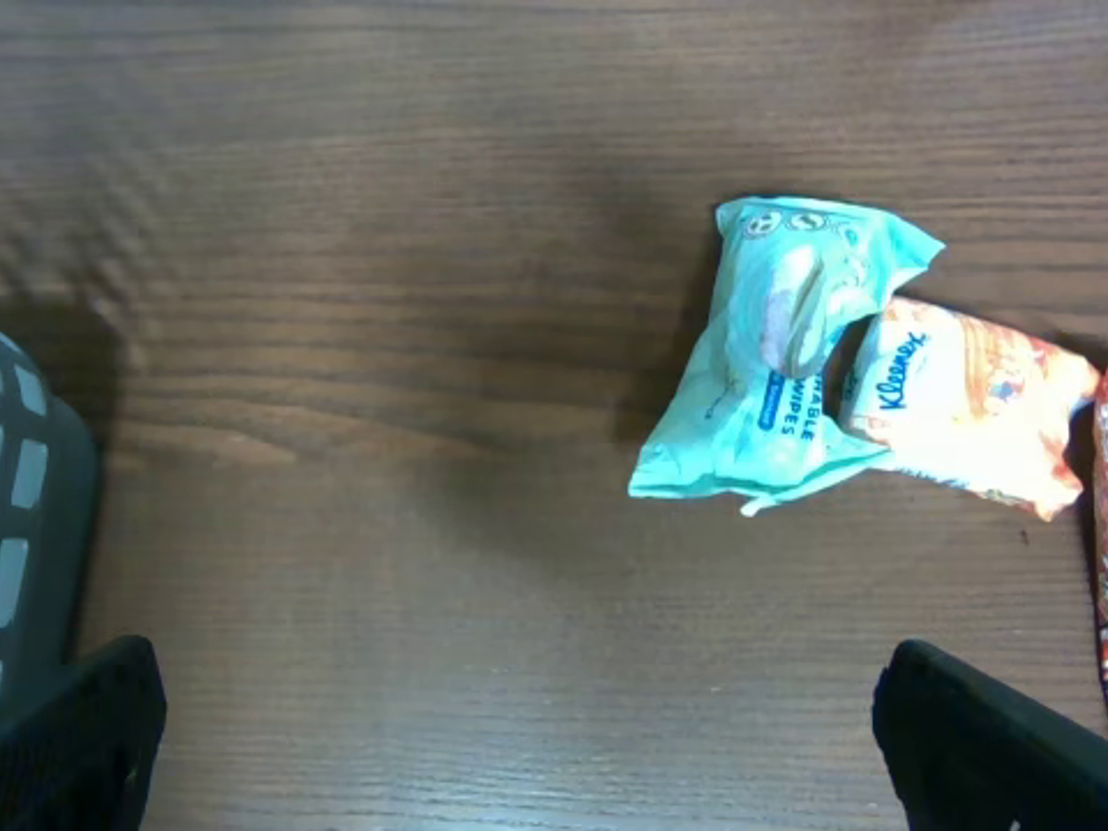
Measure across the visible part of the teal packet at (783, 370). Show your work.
Actual span ≈ 10.9 cm
Edges: (748, 514), (825, 202)
Apparent span = √((825 - 748)² + (514 - 202)²) = 321 px
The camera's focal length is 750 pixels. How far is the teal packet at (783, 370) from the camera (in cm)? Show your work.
Distance from the camera = focal length · actual span / apparent span = 750 · 10.9 / 321 = 25.5 cm
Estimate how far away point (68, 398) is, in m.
0.297
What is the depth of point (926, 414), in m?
0.232
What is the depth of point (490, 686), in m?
0.255
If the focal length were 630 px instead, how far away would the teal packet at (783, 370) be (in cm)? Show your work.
Distance from the camera = focal length · actual span / apparent span = 630 · 10.9 / 321 = 21.4 cm
